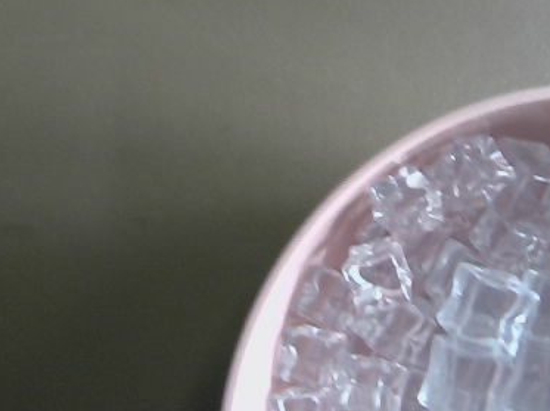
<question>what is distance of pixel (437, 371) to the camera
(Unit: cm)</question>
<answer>22.7 centimeters</answer>
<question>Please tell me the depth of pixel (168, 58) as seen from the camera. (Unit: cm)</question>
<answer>27.1 centimeters</answer>
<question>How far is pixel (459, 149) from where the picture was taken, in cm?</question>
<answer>22.4 centimeters</answer>
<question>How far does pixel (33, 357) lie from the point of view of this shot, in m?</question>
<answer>0.279 meters</answer>
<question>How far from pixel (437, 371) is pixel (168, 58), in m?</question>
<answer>0.155 meters</answer>
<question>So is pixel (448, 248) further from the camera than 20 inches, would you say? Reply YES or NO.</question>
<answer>NO</answer>
